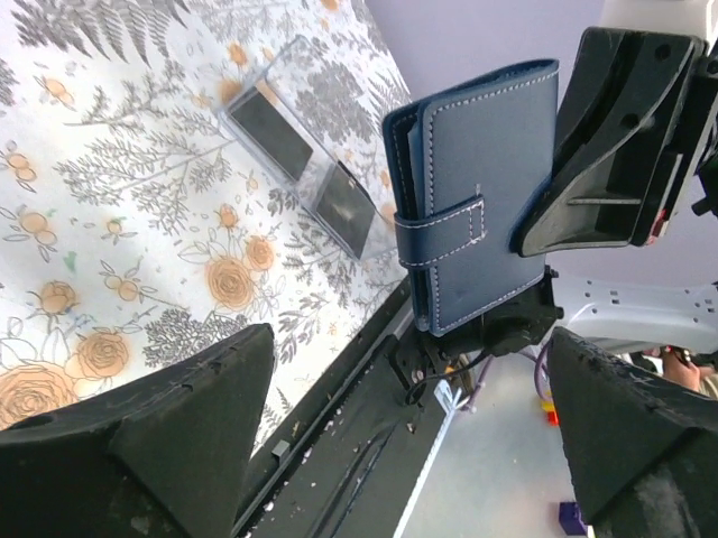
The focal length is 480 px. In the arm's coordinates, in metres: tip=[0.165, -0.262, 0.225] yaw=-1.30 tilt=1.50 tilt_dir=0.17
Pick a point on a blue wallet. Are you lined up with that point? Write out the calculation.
Blue wallet: at (471, 137)
Spot straight below the gripper: (85, 436)
Gap right in the picture ≈ -0.001 m
Gap up in the picture ≈ 0.069 m
Picture right, in the arm's axes = (cos(yaw), sin(yaw)) = (cos(-1.30), sin(-1.30)) = (0.267, -0.964)
Picture up, in the arm's axes = (-sin(yaw), cos(yaw)) = (0.964, 0.267)
Move = gap right × picture right + gap up × picture up = -0.001 × (0.267, -0.964) + 0.069 × (0.964, 0.267) = (0.066, 0.019) m
Goal = tip + move = (0.165, -0.262) + (0.066, 0.019) = (0.231, -0.243) m
Distance to move = √(0.066² + 0.019²) = 0.069 m
Lined up (within 0.02 m)? 0.069 ≥ 0.02, so no
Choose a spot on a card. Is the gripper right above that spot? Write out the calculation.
Card: at (257, 117)
Spot straight below the gripper: (85, 436)
Gap right in the picture ≈ 0.042 m
Gap up in the picture ≈ 0.291 m
Picture right, in the arm's axes = (cos(yaw), sin(yaw)) = (cos(-1.30), sin(-1.30)) = (0.267, -0.964)
Picture up, in the arm's axes = (-sin(yaw), cos(yaw)) = (0.964, 0.267)
Move = gap right × picture right + gap up × picture up = 0.042 × (0.267, -0.964) + 0.291 × (0.964, 0.267) = (0.292, 0.037) m
Goal = tip + move = (0.165, -0.262) + (0.292, 0.037) = (0.457, -0.225) m
Distance to move = √(0.292² + 0.037²) = 0.294 m
Lined up (within 0.02 m)? 0.294 ≥ 0.02, so no
